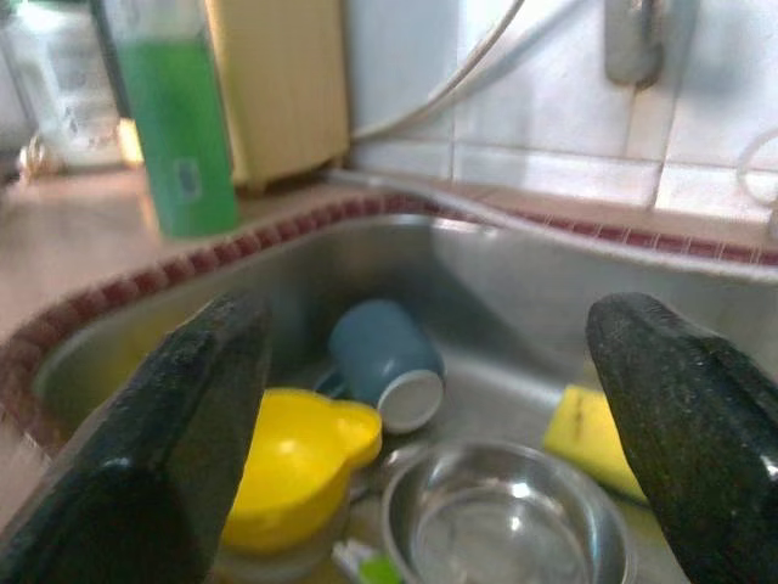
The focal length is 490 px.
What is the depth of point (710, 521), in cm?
6.5
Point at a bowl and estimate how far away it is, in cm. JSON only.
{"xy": [505, 523], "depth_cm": 32.6}
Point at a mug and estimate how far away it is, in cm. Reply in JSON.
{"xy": [383, 359], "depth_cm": 38.2}
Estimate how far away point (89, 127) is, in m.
0.595
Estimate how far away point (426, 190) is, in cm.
44.1
